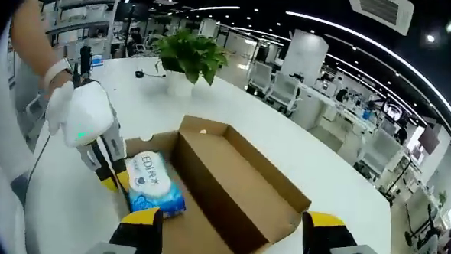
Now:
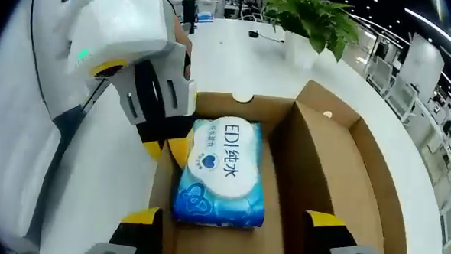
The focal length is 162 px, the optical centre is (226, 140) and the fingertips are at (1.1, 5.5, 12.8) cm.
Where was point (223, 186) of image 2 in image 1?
[155, 190]
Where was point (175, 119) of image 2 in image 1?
[118, 161]
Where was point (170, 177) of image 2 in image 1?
[124, 197]
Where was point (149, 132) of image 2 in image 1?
[105, 173]
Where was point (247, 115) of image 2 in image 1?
[152, 148]
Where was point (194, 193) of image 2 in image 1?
[141, 200]
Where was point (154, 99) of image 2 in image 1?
[105, 153]
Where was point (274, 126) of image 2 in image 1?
[170, 150]
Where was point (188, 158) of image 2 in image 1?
[129, 183]
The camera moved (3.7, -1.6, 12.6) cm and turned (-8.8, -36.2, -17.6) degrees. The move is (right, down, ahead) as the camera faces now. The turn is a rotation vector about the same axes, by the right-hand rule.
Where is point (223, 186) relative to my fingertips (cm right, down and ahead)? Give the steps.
In image 1: (155, 190)
Lens distortion: too large to triangulate
Depth by eye ≈ 15.2 cm
Right of the camera ≈ -0.3 cm
Down from the camera ≈ 4.5 cm
From the fingertips = (right, down, depth) - fingertips = (-0.3, 4.5, 15.2) - (1.1, 5.5, 12.8) = (-1.4, -1.0, 2.4) cm
Is that point where the fingertips would close? no
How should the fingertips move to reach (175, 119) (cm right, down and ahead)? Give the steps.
In image 1: (118, 161)
Lens distortion: too large to triangulate
Depth by eye ≈ 14.4 cm
Right of the camera ≈ -4.8 cm
Down from the camera ≈ -1.9 cm
From the fingertips = (right, down, depth) - fingertips = (-4.8, -1.9, 14.4) - (1.1, 5.5, 12.8) = (-5.9, -7.4, 1.6) cm
Is that point where the fingertips would close? no
